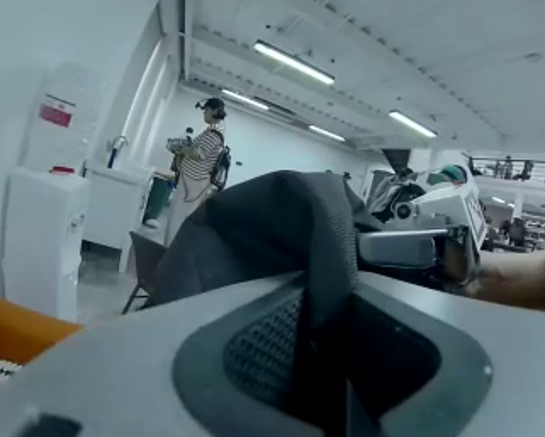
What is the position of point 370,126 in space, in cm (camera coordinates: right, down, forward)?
(172.9, -157.7, 408.4)

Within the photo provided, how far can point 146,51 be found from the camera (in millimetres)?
2882

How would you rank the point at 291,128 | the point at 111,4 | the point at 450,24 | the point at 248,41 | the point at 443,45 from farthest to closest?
1. the point at 291,128
2. the point at 248,41
3. the point at 443,45
4. the point at 450,24
5. the point at 111,4

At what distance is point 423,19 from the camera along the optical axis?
160.2 centimetres

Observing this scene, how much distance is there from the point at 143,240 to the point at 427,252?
1358 mm

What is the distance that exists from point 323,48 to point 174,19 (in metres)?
2.022

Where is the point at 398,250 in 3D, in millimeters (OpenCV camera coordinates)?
(97, 29, 192)

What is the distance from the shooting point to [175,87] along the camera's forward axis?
170.79 inches

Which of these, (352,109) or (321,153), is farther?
(321,153)

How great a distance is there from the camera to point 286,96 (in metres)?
4.124

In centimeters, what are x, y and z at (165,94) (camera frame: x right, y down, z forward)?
(-206.9, -217.2, 431.1)

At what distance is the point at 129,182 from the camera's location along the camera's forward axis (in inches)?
80.31

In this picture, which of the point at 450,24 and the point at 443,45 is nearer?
the point at 450,24

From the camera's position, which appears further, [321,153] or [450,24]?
[321,153]

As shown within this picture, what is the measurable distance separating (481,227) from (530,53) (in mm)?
2860

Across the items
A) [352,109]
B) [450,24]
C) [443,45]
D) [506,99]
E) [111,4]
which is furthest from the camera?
[352,109]

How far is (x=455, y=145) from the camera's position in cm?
346.9

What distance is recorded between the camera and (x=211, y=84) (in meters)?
4.307

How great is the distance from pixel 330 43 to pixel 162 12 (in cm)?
215.8

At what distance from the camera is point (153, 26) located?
2.576 meters

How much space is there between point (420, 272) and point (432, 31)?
2713 millimetres

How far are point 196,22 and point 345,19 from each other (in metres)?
2.345

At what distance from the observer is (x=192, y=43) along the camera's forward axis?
11.893ft
